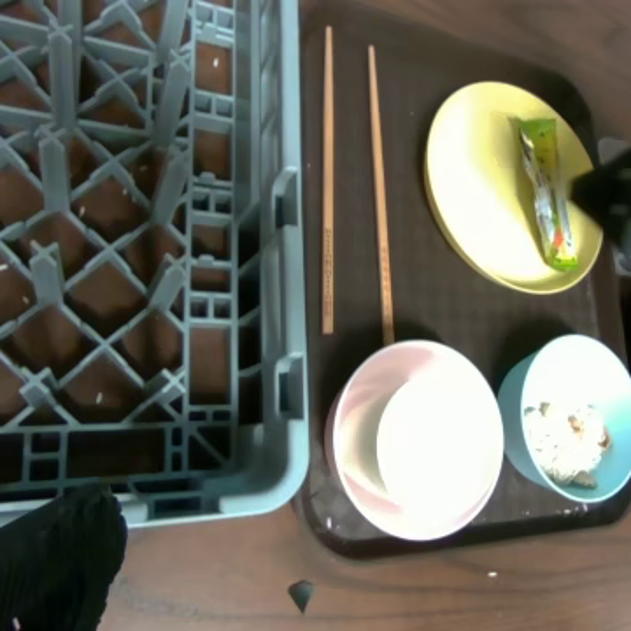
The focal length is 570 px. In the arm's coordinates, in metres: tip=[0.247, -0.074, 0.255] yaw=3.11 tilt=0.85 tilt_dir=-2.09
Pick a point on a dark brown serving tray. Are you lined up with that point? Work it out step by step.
Dark brown serving tray: pixel (495, 323)
Going straight down, the gripper lands at: (179, 487)
Gap right in the image ~ 0.237 m
Gap up in the image ~ 0.125 m
Image right, in the arm's axes = (cos(yaw), sin(yaw)) = (cos(3.11), sin(3.11)) = (-1.000, 0.032)
Image up, in the arm's axes = (-sin(yaw), cos(yaw)) = (-0.032, -1.000)
Move = gap right * image right + gap up * image up = 0.237 * (-1.000, 0.032) + 0.125 * (-0.032, -1.000) = (-0.241, -0.117) m
Goal = tip + move = (0.247, -0.074) + (-0.241, -0.117) = (0.006, -0.191) m
Distance to move = sqrt((-0.241)**2 + (-0.117)**2) = 0.268 m
Lined up (within 0.02 m)? 0.268 >= 0.02, so no
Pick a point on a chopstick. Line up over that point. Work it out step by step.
Chopstick: pixel (374, 97)
Going straight down, the gripper lands at: (179, 487)
Gap right in the image ~ 0.123 m
Gap up in the image ~ 0.288 m
Image right, in the arm's axes = (cos(yaw), sin(yaw)) = (cos(3.11), sin(3.11)) = (-1.000, 0.032)
Image up, in the arm's axes = (-sin(yaw), cos(yaw)) = (-0.032, -1.000)
Move = gap right * image right + gap up * image up = 0.123 * (-1.000, 0.032) + 0.288 * (-0.032, -1.000) = (-0.132, -0.284) m
Goal = tip + move = (0.247, -0.074) + (-0.132, -0.284) = (0.115, -0.358) m
Distance to move = sqrt((-0.132)**2 + (-0.284)**2) = 0.313 m
Lined up already (within 0.02 m)? 0.313 >= 0.02, so no
